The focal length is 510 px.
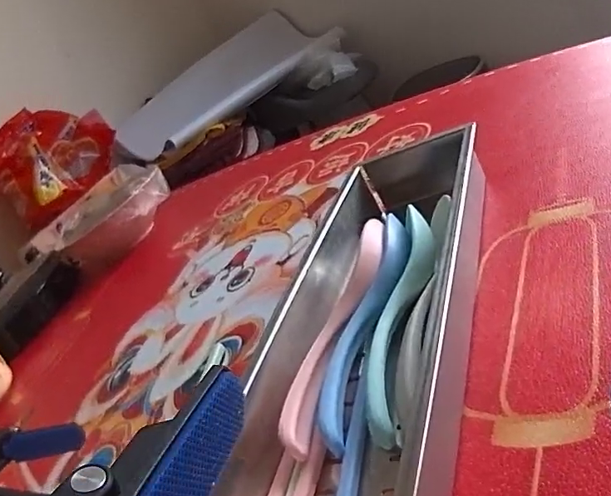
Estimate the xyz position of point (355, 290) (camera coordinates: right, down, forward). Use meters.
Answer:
(0.025, 0.021, 0.257)

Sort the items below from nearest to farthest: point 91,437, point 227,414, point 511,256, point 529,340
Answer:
point 227,414 → point 529,340 → point 511,256 → point 91,437

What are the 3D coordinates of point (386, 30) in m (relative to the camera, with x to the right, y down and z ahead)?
(0.195, -0.573, 1.257)

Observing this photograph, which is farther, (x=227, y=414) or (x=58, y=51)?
(x=58, y=51)

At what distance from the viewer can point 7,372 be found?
1.821ft

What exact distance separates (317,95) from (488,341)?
3.270 ft

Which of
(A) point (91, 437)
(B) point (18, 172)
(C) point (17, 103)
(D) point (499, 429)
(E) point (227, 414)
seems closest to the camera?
(E) point (227, 414)

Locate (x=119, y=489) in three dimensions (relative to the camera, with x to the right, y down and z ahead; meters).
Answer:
(-0.035, 0.042, 0.080)

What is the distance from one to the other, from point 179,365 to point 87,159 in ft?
2.350

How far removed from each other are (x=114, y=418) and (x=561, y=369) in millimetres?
309

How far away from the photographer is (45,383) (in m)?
0.496

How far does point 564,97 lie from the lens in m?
0.378

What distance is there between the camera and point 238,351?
33.0 centimetres

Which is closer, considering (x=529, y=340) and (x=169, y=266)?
(x=529, y=340)

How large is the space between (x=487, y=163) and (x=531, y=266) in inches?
5.39

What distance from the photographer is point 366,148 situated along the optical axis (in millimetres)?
524

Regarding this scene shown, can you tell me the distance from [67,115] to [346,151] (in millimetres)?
716

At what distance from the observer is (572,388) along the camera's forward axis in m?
0.170

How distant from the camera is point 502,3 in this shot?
1.077m

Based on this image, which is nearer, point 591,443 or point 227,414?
point 227,414

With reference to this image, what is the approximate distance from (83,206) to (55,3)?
22.97 inches

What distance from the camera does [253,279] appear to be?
0.410m

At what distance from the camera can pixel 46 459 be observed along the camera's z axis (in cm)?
35.8
